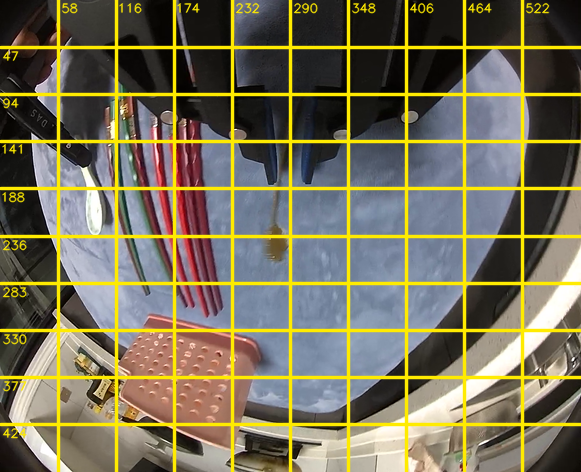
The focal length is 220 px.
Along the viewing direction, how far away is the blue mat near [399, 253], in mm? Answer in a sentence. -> In camera coordinates, the blue mat near [399, 253] has a depth of 167 mm.
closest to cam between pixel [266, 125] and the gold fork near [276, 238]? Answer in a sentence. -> Between pixel [266, 125] and the gold fork near [276, 238], the one more in the foreground is pixel [266, 125].
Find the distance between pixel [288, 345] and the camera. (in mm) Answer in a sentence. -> In this image, the depth of pixel [288, 345] is roughly 255 mm.
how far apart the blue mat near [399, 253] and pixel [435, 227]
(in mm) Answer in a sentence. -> The actual distance between the blue mat near [399, 253] and pixel [435, 227] is close to 38 mm.
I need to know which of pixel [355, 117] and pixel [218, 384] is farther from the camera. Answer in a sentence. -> Between pixel [355, 117] and pixel [218, 384], the greater distance from the camera belongs to pixel [218, 384].
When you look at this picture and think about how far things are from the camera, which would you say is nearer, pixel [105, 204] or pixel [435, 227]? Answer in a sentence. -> In this photo, of pixel [105, 204] and pixel [435, 227], the one closer to the camera is pixel [435, 227].
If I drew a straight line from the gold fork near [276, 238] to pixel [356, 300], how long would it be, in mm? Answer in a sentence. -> A straight line from the gold fork near [276, 238] to pixel [356, 300] would be 98 mm long.
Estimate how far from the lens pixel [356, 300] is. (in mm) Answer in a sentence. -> The distance between the lens and pixel [356, 300] is 200 mm.
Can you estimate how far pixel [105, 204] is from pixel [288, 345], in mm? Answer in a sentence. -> Measured point to point, pixel [288, 345] and pixel [105, 204] are 280 mm apart.
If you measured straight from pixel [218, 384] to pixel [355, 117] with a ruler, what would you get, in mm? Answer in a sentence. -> Measured point to point, pixel [218, 384] and pixel [355, 117] are 267 mm apart.
